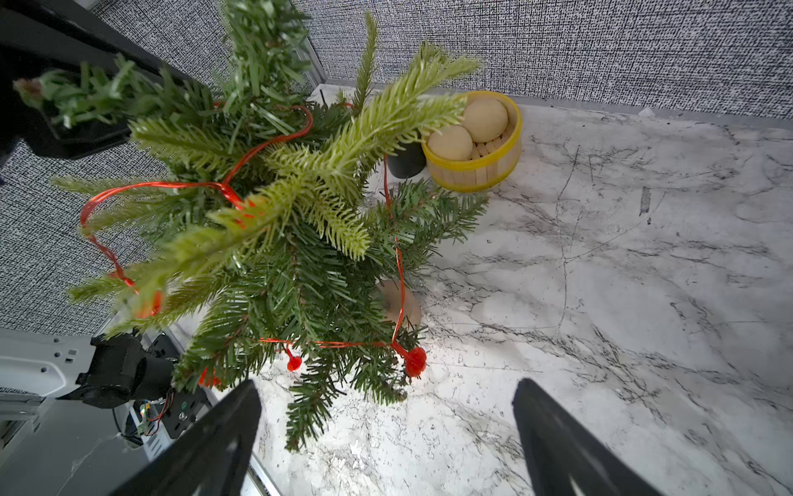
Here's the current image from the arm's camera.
The sideways correction needed to align the end effector with the yellow steamer basket seen at x=475, y=174 is 5.5in right.
Measured along the approach axis, the fingertips are short of the yellow steamer basket seen at x=475, y=174 by 15.1in.
